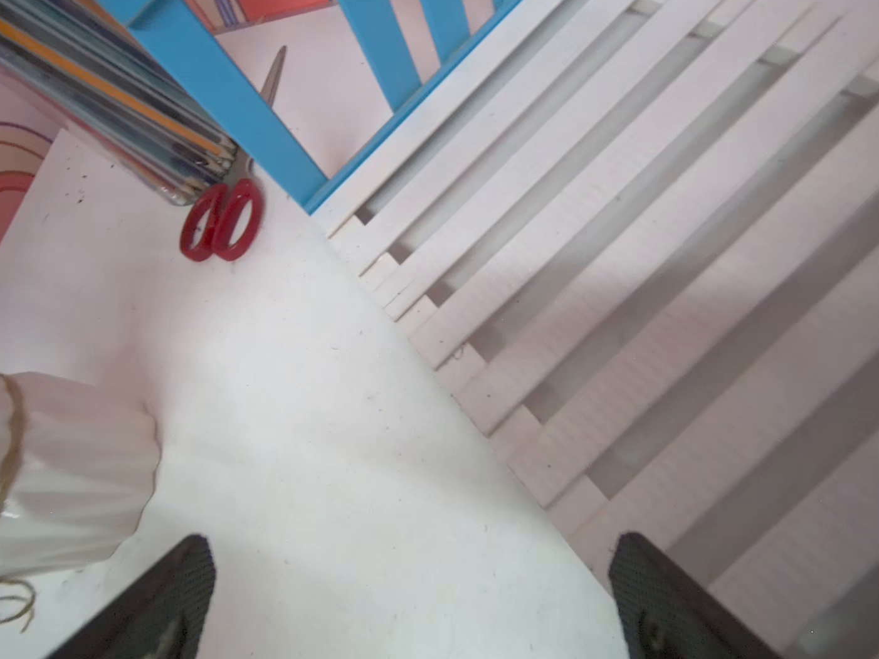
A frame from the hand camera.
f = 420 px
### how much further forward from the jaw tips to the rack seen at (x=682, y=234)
9.6 cm in the pointing direction.

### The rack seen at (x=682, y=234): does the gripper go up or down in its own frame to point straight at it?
The gripper should go up.

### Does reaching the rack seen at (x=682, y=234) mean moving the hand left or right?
The answer is right.

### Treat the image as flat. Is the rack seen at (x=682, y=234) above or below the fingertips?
The rack seen at (x=682, y=234) appears above the fingertips in the image.

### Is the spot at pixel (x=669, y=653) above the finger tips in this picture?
No.

